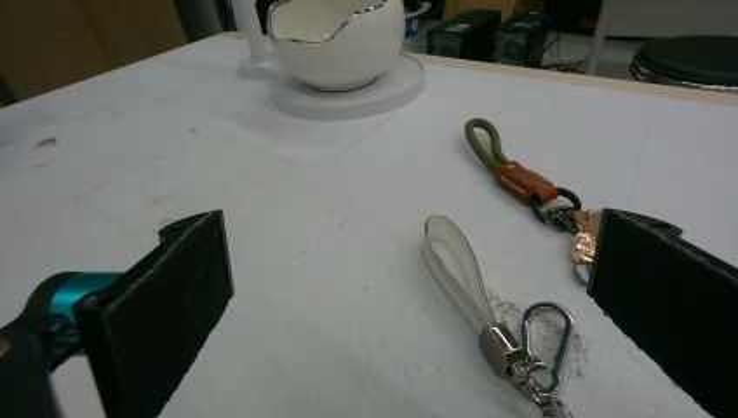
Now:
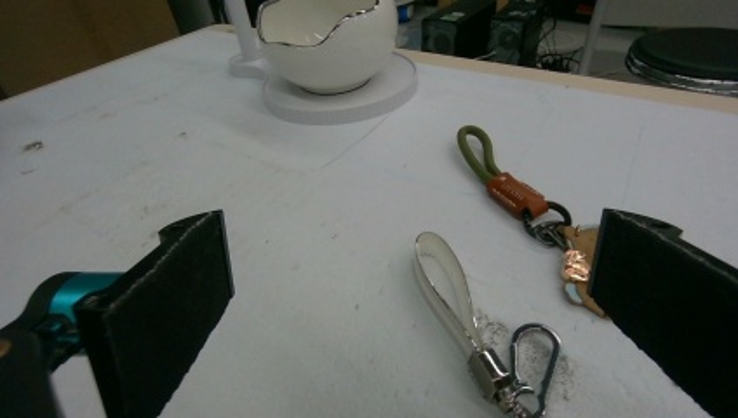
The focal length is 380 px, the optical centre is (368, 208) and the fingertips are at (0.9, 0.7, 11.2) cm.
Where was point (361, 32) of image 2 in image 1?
[369, 29]
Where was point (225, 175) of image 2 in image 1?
[234, 167]
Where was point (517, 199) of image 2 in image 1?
[526, 185]
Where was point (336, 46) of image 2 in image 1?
[345, 42]
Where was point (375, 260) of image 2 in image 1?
[384, 244]
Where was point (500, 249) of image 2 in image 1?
[509, 234]
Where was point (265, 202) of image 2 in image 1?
[274, 192]
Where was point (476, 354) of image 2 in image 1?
[487, 329]
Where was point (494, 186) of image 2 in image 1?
[502, 174]
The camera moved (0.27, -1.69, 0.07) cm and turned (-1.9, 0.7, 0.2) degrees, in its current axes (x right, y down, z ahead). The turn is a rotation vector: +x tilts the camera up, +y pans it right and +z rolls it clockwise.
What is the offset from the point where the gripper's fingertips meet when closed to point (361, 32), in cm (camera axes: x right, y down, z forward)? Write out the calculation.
Match in image 1: (369, 29)
Lens distortion: small
Without the rotation = (369, 29) rotated by (1.9, -0.7, -0.2) degrees = (364, 13)
Parallax in y = 13 − 32 = -19 px
Pixels from centre = 13 − 208 = -195 px
Depth = (focal length × move down − pixels from centre × move ahead) / parallax = (380 × (-1.69) − (-195) × 0.07) / (-19) = (-642.2 − (-13.65)) / (-19) = -628.55 / (-19) = 33.1 cm
Right of the camera = (x − centre x) × depth / focal length = (361 − 368) × 33.1 / 380 = -0.6 cm
Down from the camera = (y − centre y) × depth / focal length = (32 − 208) × 33.1 / 380 = -15.3 cm
Offset = (right, down, depth) − fingertips = (-0.6, -15.3, 33.1) − (0.9, 0.7, 11.2) = (-1.5, -16.0, 21.9) cm
Is that point where the fingertips would close? no
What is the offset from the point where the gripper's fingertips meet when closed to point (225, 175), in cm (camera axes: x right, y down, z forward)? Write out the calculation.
Match in image 1: (234, 167)
Lens distortion: small
Without the rotation = (234, 167) rotated by (1.9, -0.7, -0.2) degrees = (228, 154)
Parallax in y = 154 − 175 = -21 px
Pixels from centre = 154 − 208 = -54 px
Depth = (focal length × move down − pixels from centre × move ahead) / parallax = (380 × (-1.69) − (-54) × 0.07) / (-21) = (-642.2 − (-3.78)) / (-21) = -638.42 / (-21) = 30.4 cm
Right of the camera = (x − centre x) × depth / focal length = (225 − 368) × 30.4 / 380 = -11.4 cm
Down from the camera = (y − centre y) × depth / focal length = (175 − 208) × 30.4 / 380 = -2.6 cm
Offset = (right, down, depth) − fingertips = (-11.4, -2.6, 30.4) − (0.9, 0.7, 11.2) = (-12.3, -3.3, 19.2) cm
Is that point where the fingertips would close? no
